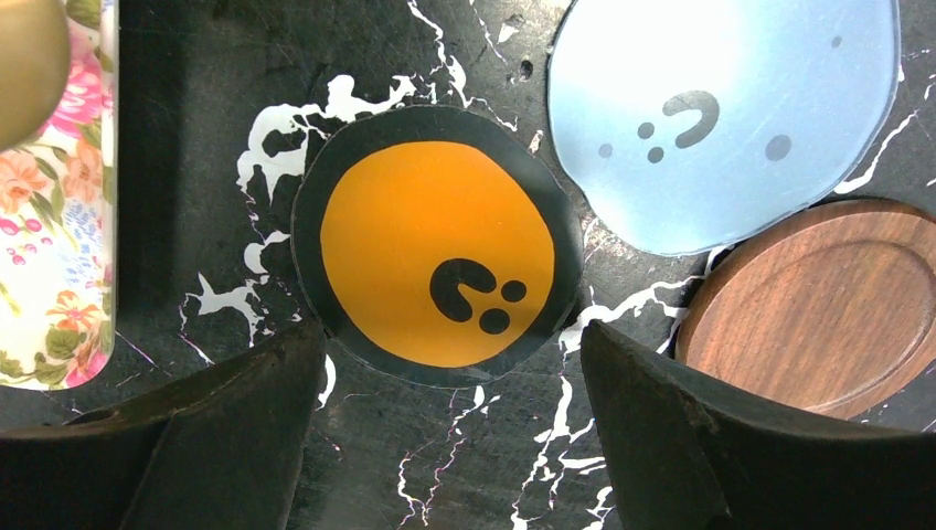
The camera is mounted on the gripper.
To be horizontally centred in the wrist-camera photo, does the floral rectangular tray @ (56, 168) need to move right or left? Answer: right
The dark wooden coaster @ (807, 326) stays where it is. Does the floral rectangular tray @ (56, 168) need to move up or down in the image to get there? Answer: down
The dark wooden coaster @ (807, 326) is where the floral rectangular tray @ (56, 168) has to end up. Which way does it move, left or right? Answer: right
